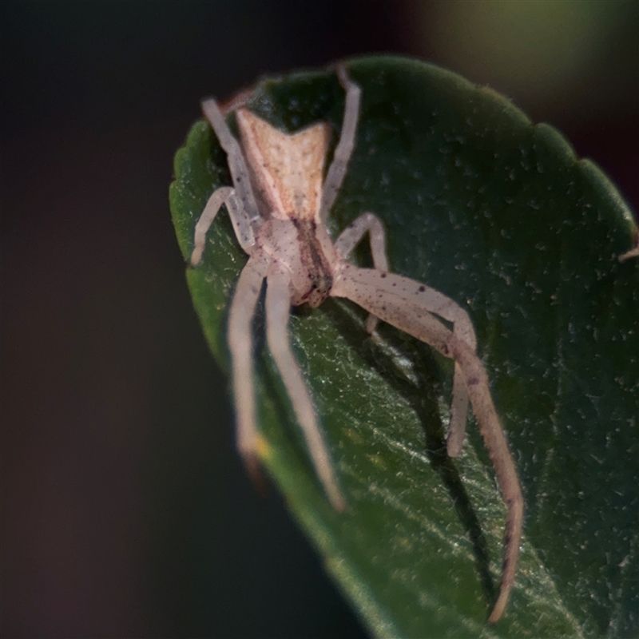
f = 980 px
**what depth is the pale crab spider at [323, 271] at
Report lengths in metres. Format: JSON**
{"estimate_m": 0.026}

